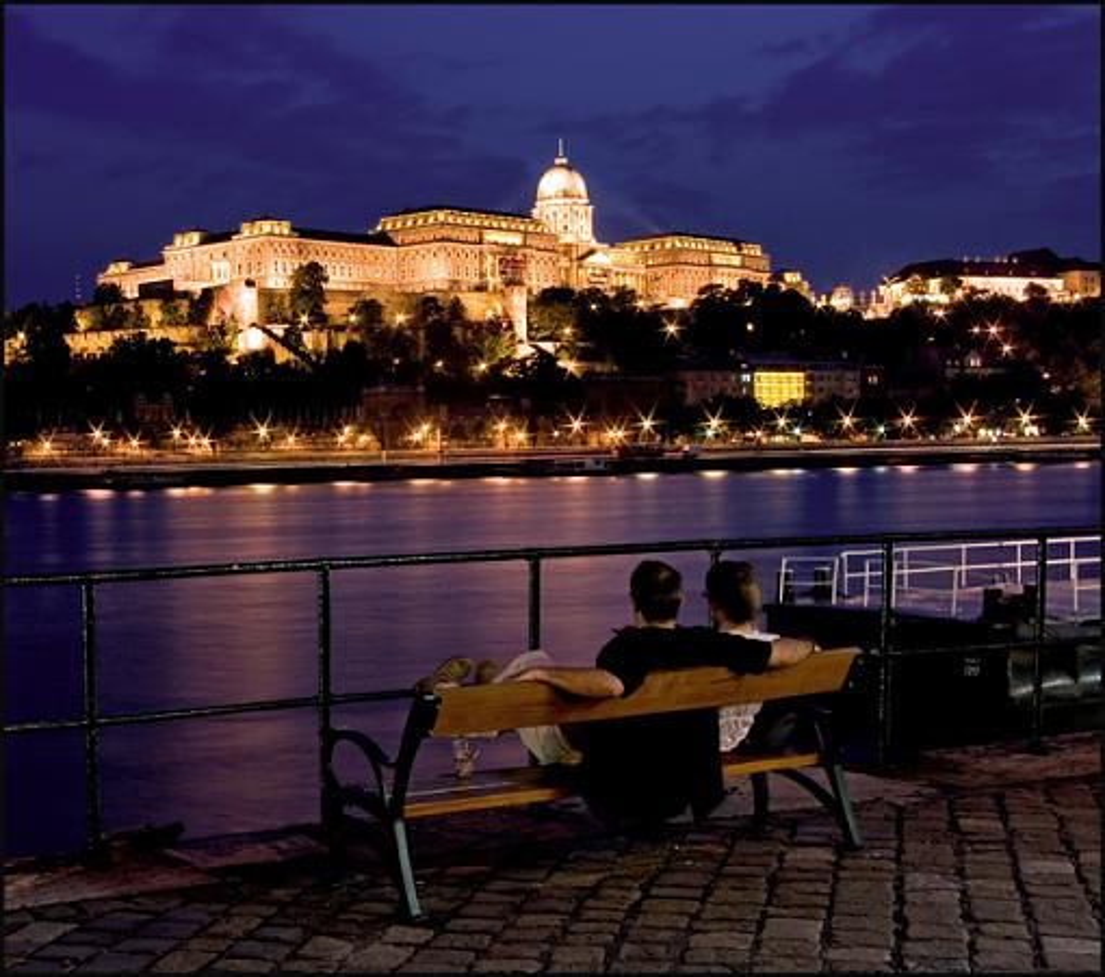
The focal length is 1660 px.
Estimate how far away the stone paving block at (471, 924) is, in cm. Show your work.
Edges: (443, 927), (505, 924)
Real size ≈ 21.1 cm
Size in pixels = √((505 - 443)² + (927 - 924)²) = 62 px
Distance = focal length × real size / size in pixels = 1660 × 21.1 / 62 = 564.9 cm
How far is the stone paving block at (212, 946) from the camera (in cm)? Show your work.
Edges: (187, 944), (233, 944)
Real size ≈ 15.3 cm
Size in pixels = 233 - 187 = 46 px
Distance = focal length × real size / size in pixels = 1660 × 15.3 / 46 = 552.1 cm
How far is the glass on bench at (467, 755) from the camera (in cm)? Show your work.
Edges: (464, 737), (464, 778)
Real size ≈ 16.0 cm
Size in pixels = 778 - 737 = 41 px
Distance = focal length × real size / size in pixels = 1660 × 16.0 / 41 = 647.8 cm
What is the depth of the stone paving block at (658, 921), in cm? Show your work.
Edges: (634, 920), (688, 920)
Real size ≈ 18.3 cm
Size in pixels = 688 - 634 = 54 px
Distance = focal length × real size / size in pixels = 1660 × 18.3 / 54 = 562.6 cm
